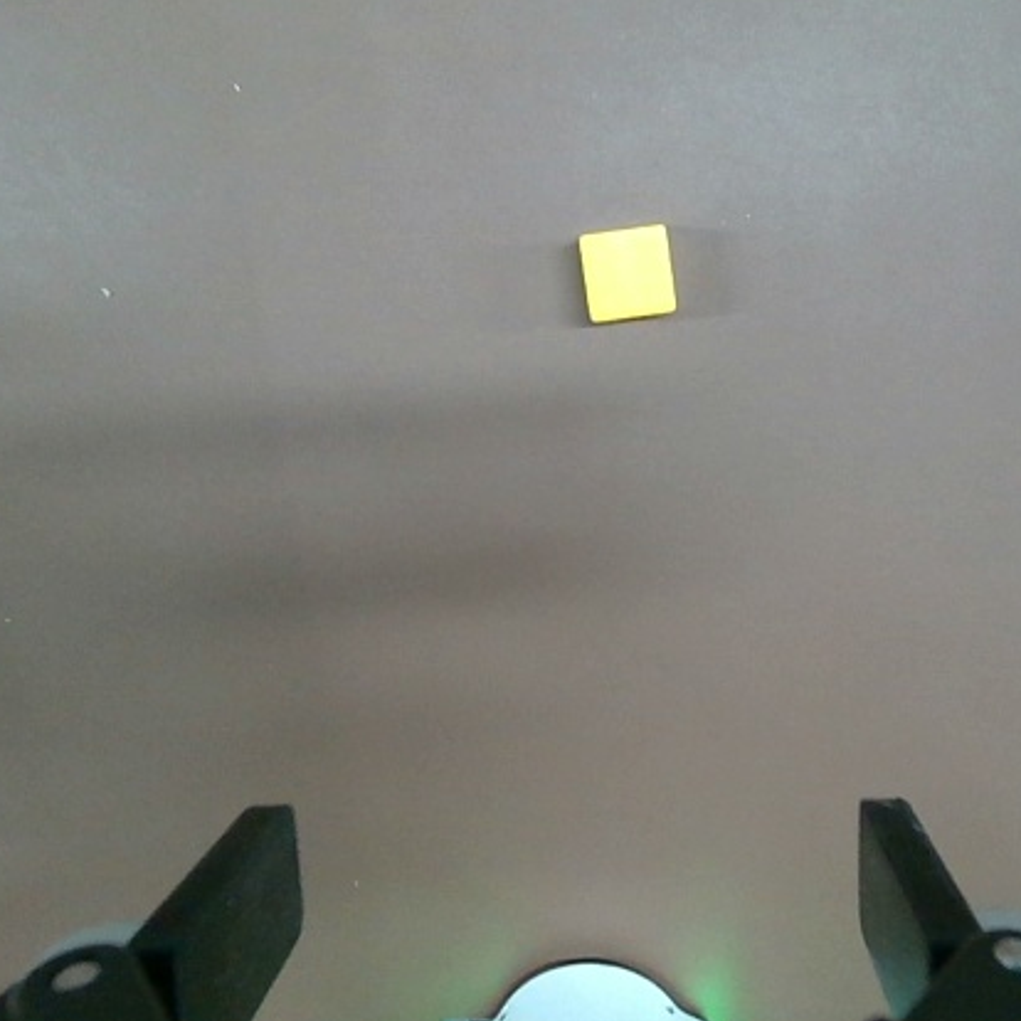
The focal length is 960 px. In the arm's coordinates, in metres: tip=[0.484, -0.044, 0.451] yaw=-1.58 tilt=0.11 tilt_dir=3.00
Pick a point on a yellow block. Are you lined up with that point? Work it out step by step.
Yellow block: at (627, 274)
Spot straight below the gripper: (628, 402)
Gap right in the picture ≈ 0.001 m
Gap up in the picture ≈ 0.080 m
Picture right, in the arm's axes = (cos(yaw), sin(yaw)) = (cos(-1.58), sin(-1.58)) = (-0.009, -1.000)
Picture up, in the arm's axes = (-sin(yaw), cos(yaw)) = (1.000, -0.009)
Move = gap right × picture right + gap up × picture up = 0.001 × (-0.009, -1.000) + 0.080 × (1.000, -0.009) = (0.080, -0.002) m
Target = tip + move = (0.484, -0.044) + (0.080, -0.002) = (0.564, -0.046) m
Length of the move = √(0.080² + (-0.002)²) = 0.080 m
Lined up (within 0.02 m)? 0.080 ≥ 0.02, so no
